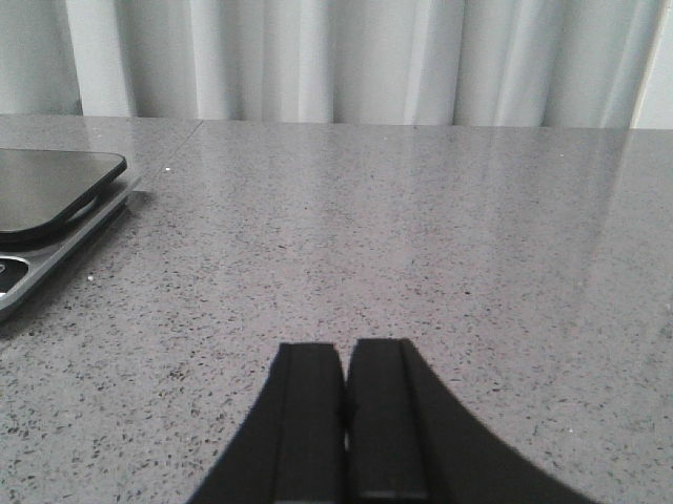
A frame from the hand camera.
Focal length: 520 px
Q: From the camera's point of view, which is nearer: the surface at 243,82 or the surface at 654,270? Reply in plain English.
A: When the surface at 243,82 and the surface at 654,270 are compared by distance to the camera, the closer is the surface at 654,270.
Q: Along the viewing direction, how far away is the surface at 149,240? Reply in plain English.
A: The surface at 149,240 appears at a camera distance of 0.358 m.
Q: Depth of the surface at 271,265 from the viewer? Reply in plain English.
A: Looking through the camera, the surface at 271,265 is about 0.333 m away.
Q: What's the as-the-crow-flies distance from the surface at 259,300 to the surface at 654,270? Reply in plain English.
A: The Euclidean distance from the surface at 259,300 to the surface at 654,270 measures 0.258 m.
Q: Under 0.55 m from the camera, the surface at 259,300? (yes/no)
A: Yes
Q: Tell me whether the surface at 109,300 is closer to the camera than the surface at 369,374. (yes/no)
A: No
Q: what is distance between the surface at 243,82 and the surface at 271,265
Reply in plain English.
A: From the surface at 243,82 to the surface at 271,265 it is 0.424 m.
